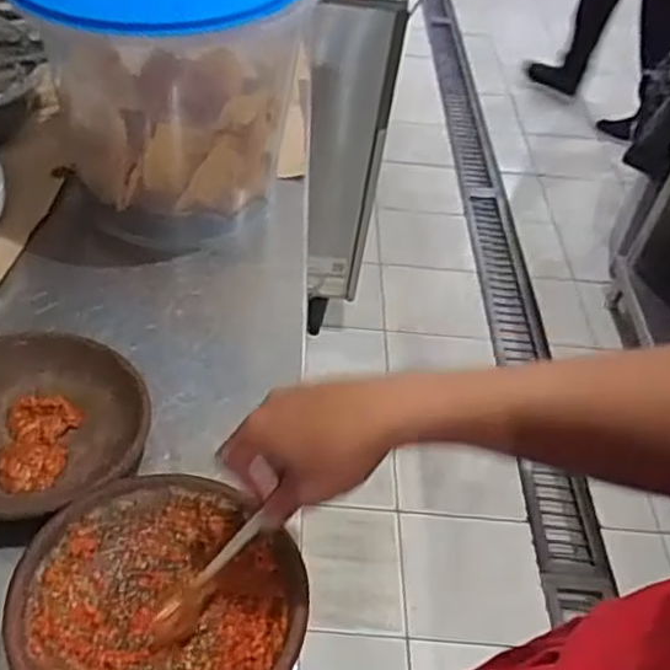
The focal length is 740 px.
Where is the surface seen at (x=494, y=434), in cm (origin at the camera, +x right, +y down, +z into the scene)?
(9.1, 5.9, 43.5)

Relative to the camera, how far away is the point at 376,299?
90.40 inches

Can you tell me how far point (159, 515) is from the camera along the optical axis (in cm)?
54.8

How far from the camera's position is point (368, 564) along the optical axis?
150.5 centimetres

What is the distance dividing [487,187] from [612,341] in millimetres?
826

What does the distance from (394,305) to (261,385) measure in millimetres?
1626

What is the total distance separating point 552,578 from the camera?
1.607 metres

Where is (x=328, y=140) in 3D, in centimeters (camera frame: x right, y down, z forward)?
(-2.0, -41.2, 167.0)

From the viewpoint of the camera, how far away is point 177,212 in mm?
822

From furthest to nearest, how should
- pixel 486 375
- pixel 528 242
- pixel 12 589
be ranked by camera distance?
pixel 528 242 > pixel 12 589 > pixel 486 375

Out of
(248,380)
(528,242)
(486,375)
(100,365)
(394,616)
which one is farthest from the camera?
(528,242)

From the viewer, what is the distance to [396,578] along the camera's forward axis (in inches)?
59.47

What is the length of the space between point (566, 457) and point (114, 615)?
1.058 feet

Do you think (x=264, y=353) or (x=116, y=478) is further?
(x=264, y=353)

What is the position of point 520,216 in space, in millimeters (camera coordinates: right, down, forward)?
(636, -397, 2715)

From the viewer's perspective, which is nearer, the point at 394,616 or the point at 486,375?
the point at 486,375

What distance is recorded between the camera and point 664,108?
2.036 meters

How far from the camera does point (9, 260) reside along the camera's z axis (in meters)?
0.764

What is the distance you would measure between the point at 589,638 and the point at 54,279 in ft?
1.989

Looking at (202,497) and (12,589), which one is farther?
(202,497)

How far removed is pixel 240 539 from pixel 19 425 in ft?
0.793

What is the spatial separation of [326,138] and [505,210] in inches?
48.83

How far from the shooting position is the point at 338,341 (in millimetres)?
1971
